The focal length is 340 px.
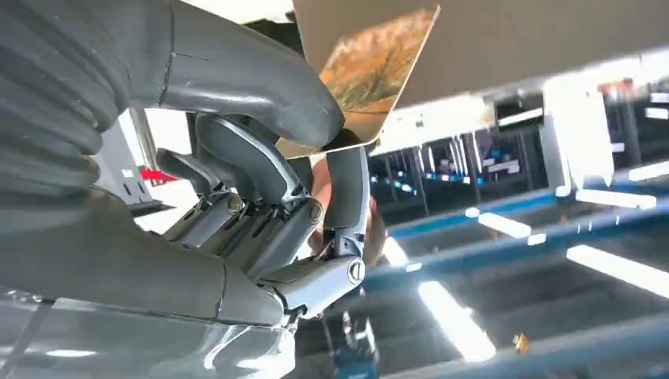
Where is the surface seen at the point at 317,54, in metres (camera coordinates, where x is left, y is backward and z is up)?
(0.015, -0.301, 0.122)

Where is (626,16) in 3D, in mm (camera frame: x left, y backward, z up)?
(-247, -287, 148)

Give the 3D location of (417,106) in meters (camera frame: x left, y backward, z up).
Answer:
(-0.069, -0.284, 0.072)

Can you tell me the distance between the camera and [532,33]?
0.290 meters

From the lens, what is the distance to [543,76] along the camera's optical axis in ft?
0.923

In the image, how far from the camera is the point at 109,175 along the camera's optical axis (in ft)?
3.825

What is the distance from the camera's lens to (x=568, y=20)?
290mm

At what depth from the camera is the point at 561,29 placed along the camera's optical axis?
28.9 cm

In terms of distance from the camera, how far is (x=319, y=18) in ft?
1.018

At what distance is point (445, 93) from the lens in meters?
0.284

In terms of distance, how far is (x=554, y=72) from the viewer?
11.09 inches

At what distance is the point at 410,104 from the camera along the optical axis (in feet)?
0.934
